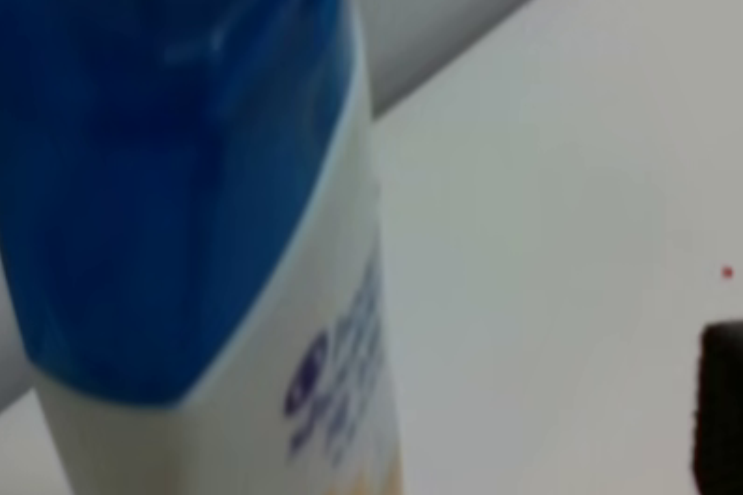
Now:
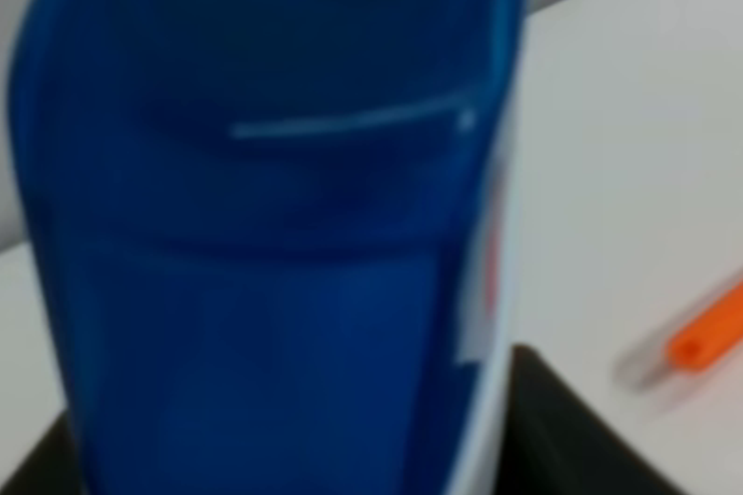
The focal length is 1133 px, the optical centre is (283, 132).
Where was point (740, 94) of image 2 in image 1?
[711, 174]
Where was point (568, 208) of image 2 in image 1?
[477, 416]
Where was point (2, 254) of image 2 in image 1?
out of view
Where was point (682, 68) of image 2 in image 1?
[617, 150]
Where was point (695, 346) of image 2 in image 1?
out of view
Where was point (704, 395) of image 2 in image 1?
out of view
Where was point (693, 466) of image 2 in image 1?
out of view
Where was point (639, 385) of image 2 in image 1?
out of view
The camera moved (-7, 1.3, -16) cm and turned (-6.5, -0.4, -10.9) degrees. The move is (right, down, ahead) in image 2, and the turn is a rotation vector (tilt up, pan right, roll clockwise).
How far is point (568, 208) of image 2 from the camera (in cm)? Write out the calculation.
Same point in image 1: (477, 416)
Lens distortion: small
With the camera's turn undone = (477, 416) rotated by (6.5, 0.4, 10.9) degrees = (437, 315)
Parallax in x = 437 - 568 = -131 px
Pixels from centre = 437 - 283 = 154 px
Depth = (focal length · move right - pixels from centre · move ahead) / parallax = (1133 · (-7) - 154 · (-16)) / (-131) = (-7931 - (-2464)) / (-131) = -5467 / (-131) = 41.7 cm
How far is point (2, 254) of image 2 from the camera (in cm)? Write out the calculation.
Same point in image 1: out of view, so can't triangulate
Estimated depth ≈ 40.7 cm
